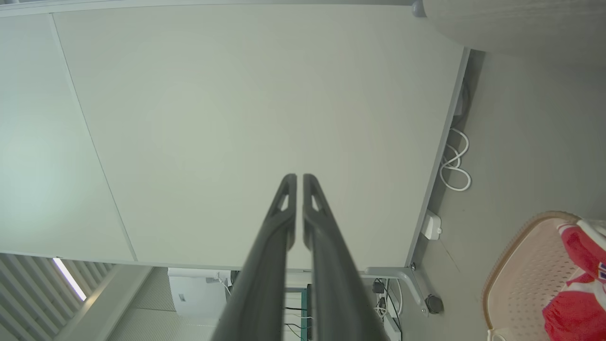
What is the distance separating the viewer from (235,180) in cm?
81.8

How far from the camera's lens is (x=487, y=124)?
0.64m

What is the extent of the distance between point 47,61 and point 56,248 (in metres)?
0.84

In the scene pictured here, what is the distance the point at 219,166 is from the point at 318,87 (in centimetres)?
41.9

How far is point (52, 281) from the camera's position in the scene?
2.31 m

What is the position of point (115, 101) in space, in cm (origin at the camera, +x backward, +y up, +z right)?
(-69.5, 20.7, -56.9)

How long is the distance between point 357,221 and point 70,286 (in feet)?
11.53

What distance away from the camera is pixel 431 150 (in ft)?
2.49

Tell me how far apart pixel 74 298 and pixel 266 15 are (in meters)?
3.74

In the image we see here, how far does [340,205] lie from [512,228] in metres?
0.49

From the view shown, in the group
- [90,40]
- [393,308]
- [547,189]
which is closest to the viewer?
[547,189]

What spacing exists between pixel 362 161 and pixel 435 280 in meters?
0.57

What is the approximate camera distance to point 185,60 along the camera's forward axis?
64.7 cm

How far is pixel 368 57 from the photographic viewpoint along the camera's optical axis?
640mm

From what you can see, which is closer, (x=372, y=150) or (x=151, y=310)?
(x=372, y=150)

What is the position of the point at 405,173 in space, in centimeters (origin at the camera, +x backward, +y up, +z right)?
(-79.7, -1.6, 36.1)

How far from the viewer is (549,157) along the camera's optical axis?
1.518ft

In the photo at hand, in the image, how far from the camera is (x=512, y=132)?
56.1cm

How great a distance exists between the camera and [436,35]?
0.61 m

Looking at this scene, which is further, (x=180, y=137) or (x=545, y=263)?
(x=180, y=137)

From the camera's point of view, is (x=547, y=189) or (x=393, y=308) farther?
(x=393, y=308)

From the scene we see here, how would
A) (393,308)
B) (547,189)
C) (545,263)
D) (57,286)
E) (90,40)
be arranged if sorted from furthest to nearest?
(57,286), (393,308), (90,40), (547,189), (545,263)

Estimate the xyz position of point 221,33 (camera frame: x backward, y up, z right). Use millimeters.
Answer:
(-617, 363, -212)
